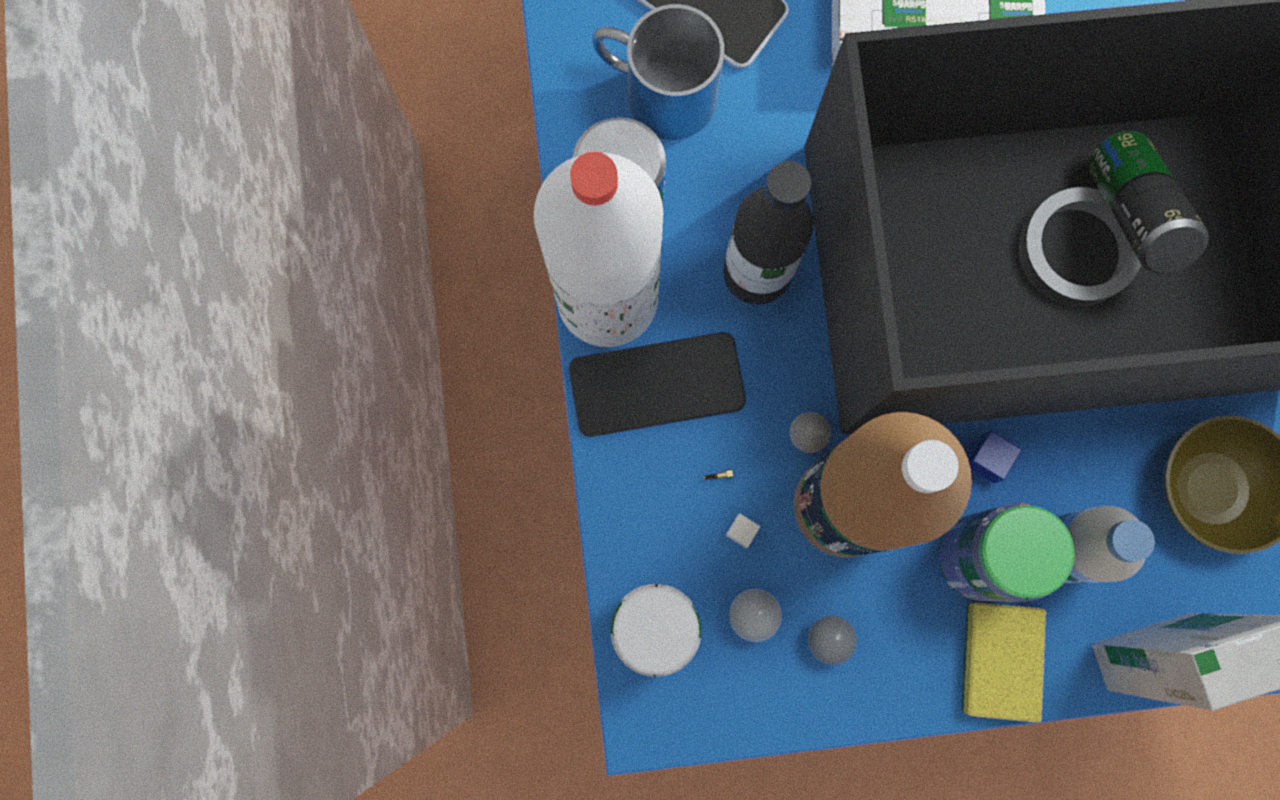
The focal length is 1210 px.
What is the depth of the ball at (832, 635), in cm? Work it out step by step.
Real size ≈ 3.9 cm
Edges: (832, 615), (832, 664)
Apparent size = 664 − 615 = 49 px
Distance = focal length × real size / apparent size = 1210 × 3.9 / 49 = 96.3 cm
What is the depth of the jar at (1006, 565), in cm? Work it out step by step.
Real size ≈ 7.0 cm
Edges: (1006, 505), (1006, 600)
Apparent size = 600 − 505 = 95 px
Distance = focal length × real size / apparent size = 1210 × 7.0 / 95 = 89.2 cm
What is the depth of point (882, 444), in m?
0.77
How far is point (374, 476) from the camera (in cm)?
137.3
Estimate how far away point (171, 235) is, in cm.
81.1
